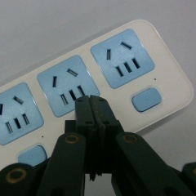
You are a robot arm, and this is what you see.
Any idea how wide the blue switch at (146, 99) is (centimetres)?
roughly 1.2 cm
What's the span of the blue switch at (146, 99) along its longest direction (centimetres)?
roughly 1.8 cm
